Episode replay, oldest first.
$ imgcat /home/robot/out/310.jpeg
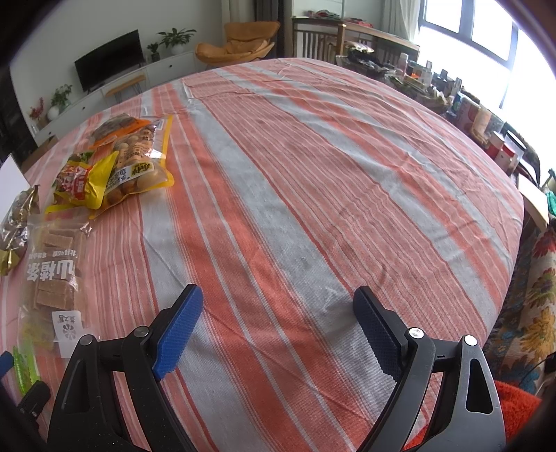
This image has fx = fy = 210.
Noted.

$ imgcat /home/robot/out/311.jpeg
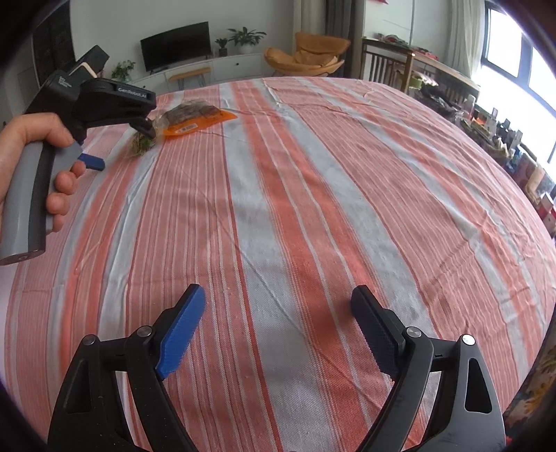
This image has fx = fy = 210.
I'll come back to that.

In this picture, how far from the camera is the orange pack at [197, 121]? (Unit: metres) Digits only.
0.258
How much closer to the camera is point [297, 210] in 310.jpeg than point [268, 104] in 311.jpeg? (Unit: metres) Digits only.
0.155
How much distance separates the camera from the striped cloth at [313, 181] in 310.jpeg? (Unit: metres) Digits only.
0.168
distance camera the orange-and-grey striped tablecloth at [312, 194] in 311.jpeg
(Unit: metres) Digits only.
0.171
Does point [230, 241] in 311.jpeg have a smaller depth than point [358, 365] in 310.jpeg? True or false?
False.
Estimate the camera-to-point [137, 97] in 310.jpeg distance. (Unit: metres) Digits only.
0.359
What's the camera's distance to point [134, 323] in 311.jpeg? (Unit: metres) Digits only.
0.105
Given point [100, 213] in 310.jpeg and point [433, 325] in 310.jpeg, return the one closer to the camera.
point [433, 325] in 310.jpeg
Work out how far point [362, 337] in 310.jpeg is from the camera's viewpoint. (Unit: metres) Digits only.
0.101
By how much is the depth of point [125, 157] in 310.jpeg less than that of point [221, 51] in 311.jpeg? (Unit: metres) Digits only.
1.717
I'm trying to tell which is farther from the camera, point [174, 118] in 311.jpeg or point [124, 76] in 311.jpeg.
point [124, 76] in 311.jpeg
